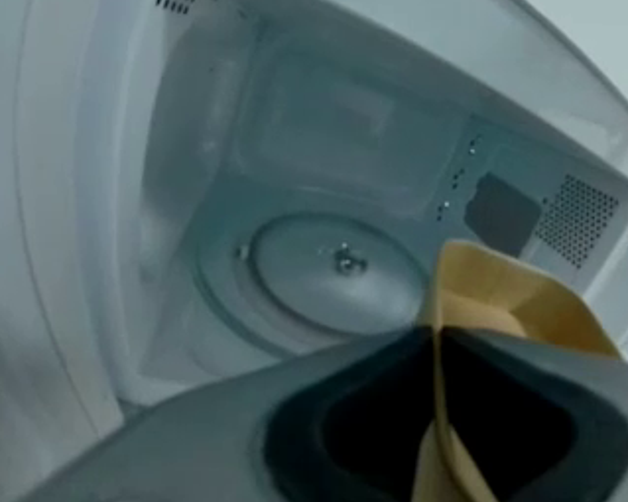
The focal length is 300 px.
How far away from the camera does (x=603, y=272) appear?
0.560 feet

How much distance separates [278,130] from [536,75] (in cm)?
32.7

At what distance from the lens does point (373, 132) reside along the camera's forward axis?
0.378 metres

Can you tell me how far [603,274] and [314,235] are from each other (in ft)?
0.947

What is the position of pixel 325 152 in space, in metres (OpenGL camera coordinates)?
(0.012, 0.131, -0.391)

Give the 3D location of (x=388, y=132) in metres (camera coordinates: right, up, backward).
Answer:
(0.097, 0.162, -0.378)

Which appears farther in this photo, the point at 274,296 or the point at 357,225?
the point at 357,225

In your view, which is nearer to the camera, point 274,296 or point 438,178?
point 274,296

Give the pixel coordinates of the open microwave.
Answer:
(178, 176)

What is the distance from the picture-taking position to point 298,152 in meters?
0.388

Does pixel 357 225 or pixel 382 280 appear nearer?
pixel 382 280

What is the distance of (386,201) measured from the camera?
43.4cm

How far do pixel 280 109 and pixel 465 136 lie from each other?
262 millimetres

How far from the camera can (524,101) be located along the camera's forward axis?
0.095m

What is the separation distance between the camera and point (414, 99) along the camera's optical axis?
34.9 cm

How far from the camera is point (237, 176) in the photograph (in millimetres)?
388

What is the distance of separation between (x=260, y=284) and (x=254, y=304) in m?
0.021

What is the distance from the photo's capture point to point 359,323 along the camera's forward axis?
25.5 centimetres
